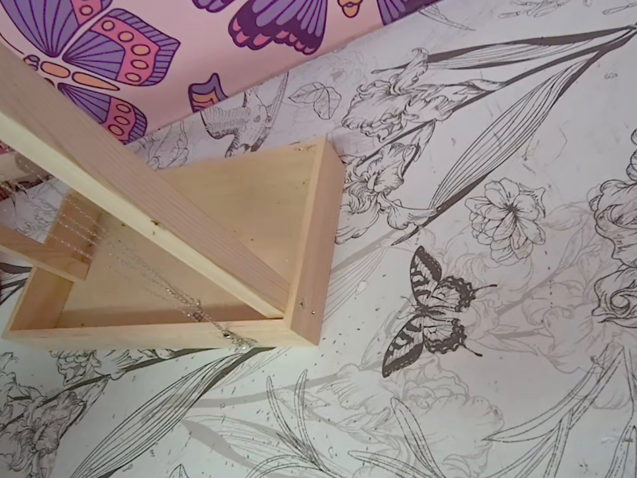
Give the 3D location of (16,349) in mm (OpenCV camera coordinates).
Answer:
(-292, 107, 496)

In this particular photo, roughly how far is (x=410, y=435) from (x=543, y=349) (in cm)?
9.6

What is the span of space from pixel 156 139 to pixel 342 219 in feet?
0.942

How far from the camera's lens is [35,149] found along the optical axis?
201 mm

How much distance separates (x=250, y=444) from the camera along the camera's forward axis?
31.3cm

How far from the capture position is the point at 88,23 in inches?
20.15

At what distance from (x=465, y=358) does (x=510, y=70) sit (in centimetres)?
23.0

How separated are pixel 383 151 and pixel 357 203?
50mm

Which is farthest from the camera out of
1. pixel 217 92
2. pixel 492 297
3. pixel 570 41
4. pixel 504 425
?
pixel 217 92

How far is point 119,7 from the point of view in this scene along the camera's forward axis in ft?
1.640

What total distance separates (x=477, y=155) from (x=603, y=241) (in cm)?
11.5

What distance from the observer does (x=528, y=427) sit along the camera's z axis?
0.743 feet

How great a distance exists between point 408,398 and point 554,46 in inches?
11.29

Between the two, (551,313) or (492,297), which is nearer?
(551,313)

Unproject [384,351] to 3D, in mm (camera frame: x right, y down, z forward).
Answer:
(47, 72, 295)

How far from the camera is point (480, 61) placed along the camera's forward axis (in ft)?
1.242

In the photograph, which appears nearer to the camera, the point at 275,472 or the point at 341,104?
the point at 275,472

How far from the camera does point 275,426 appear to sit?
310 mm

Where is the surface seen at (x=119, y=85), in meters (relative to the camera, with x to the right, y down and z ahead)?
(-0.211, -0.154, 0.563)

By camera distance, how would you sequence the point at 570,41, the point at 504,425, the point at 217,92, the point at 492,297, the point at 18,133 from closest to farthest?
1. the point at 18,133
2. the point at 504,425
3. the point at 492,297
4. the point at 570,41
5. the point at 217,92

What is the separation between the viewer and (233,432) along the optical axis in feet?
1.064

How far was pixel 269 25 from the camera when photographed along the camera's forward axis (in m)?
0.504

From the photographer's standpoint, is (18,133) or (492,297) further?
(492,297)
